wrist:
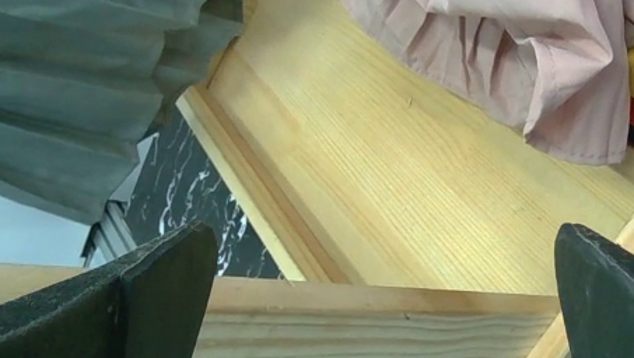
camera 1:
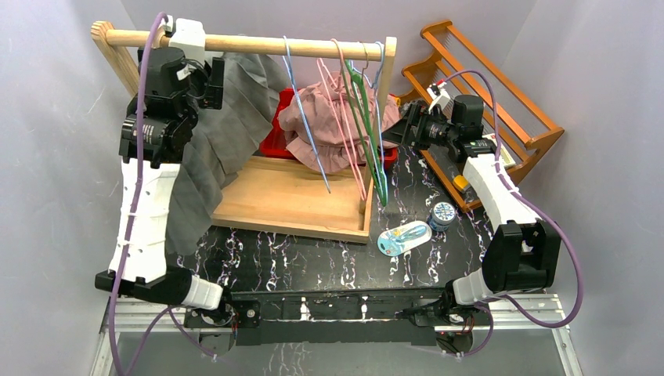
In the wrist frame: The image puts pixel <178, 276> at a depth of 0.132 meters.
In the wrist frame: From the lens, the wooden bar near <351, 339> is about 0.228 meters away.
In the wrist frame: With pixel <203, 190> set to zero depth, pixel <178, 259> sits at -0.608 meters.
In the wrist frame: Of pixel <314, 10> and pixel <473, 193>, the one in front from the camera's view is pixel <473, 193>.
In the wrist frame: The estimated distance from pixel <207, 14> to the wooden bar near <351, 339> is 0.407 meters.
